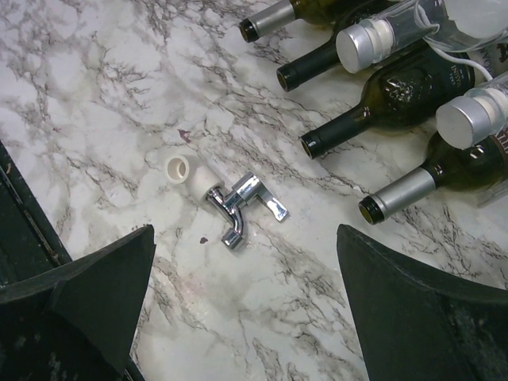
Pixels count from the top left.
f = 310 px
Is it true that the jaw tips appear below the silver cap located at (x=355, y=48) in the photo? Yes.
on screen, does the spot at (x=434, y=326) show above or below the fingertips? In the photo, the spot at (x=434, y=326) is below the fingertips.
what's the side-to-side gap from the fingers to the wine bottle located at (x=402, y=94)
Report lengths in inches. The left/right displacement of the wine bottle located at (x=402, y=94) relative to the tool tip is 6.1 inches right.
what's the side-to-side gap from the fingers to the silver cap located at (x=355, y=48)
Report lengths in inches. The left/right displacement of the silver cap located at (x=355, y=48) relative to the tool tip is 3.1 inches right.
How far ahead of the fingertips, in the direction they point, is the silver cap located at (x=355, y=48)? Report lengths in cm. The remaining forward travel before the fingers are even with the silver cap located at (x=355, y=48) is 14.5 centimetres.
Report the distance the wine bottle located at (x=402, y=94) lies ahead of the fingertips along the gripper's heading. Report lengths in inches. For the fingertips to be even with the wine bottle located at (x=402, y=94), the arm must advance 7.7 inches.
